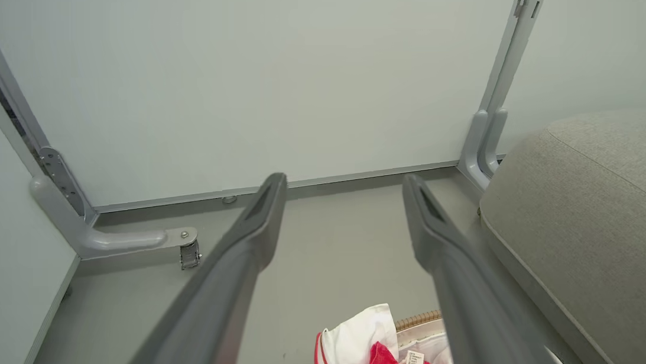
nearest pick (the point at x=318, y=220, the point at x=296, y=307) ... The point at x=296, y=307
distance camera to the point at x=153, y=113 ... 24.2 inches
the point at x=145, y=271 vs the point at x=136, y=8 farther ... The point at x=145, y=271
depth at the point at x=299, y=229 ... 27.4 inches
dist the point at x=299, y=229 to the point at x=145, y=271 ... 13.0 inches
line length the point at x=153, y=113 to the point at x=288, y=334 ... 20.2 inches
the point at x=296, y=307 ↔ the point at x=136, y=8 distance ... 23.7 inches
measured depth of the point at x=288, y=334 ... 19.8 inches
